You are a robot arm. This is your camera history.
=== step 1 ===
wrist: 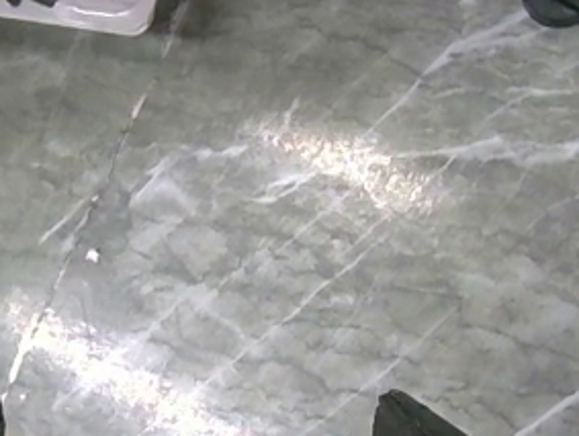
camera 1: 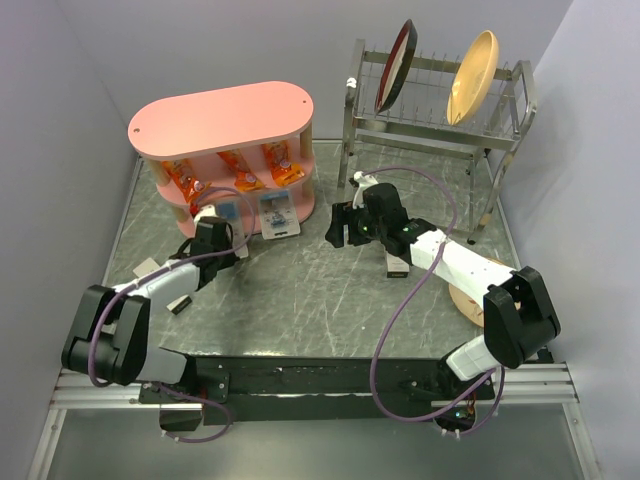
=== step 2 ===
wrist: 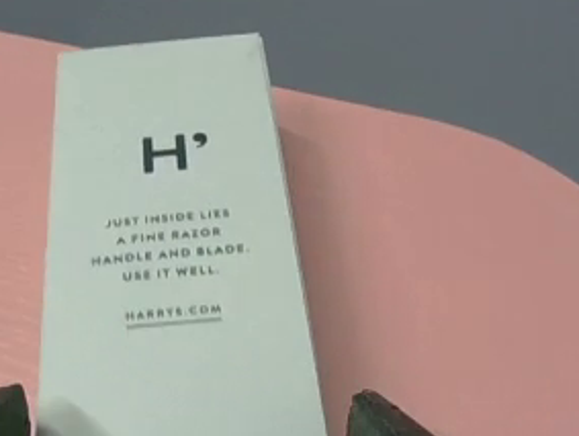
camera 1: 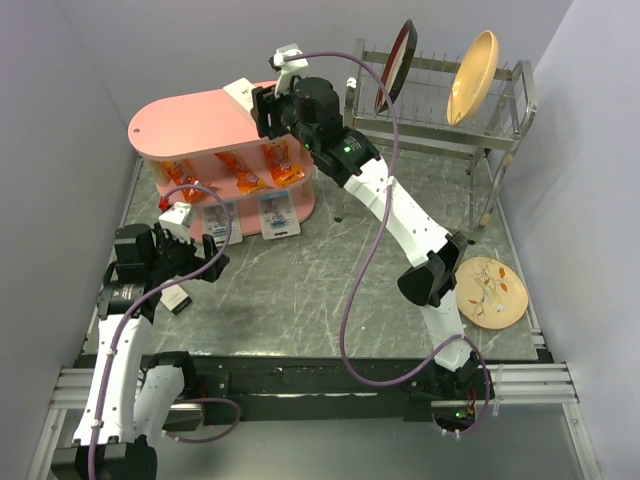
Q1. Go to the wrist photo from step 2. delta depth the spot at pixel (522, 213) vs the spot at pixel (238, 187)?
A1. Along the optical axis, the spot at pixel (522, 213) lies beyond the spot at pixel (238, 187) by 0.042 m.

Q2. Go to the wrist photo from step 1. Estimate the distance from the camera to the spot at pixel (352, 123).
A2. The distance between the lens and the spot at pixel (352, 123) is 0.275 m.

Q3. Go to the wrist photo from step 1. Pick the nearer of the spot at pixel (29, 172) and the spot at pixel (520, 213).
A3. Between the spot at pixel (520, 213) and the spot at pixel (29, 172), the nearer to the camera turns out to be the spot at pixel (520, 213).

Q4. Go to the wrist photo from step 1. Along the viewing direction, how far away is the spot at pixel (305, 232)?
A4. In camera coordinates, the spot at pixel (305, 232) has a depth of 0.275 m.

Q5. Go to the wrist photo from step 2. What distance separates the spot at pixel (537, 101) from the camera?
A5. Looking through the camera, the spot at pixel (537, 101) is about 0.466 m away.

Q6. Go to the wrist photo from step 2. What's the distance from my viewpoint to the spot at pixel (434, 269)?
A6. Judging by eye, the spot at pixel (434, 269) is 0.217 m from the camera.

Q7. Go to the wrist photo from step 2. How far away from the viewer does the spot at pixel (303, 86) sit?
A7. Relative to the camera, the spot at pixel (303, 86) sits at a depth of 0.548 m.

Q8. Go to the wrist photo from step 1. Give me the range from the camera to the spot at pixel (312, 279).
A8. The distance from the camera to the spot at pixel (312, 279) is 0.273 m.

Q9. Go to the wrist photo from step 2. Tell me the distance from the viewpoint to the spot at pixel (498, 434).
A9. The range from the camera to the spot at pixel (498, 434) is 0.186 m.

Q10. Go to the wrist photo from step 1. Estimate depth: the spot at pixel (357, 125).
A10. From where the picture was taken, the spot at pixel (357, 125) is about 0.275 m away.

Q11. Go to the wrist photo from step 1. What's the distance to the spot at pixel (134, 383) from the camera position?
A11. The camera sees the spot at pixel (134, 383) at a depth of 0.285 m.

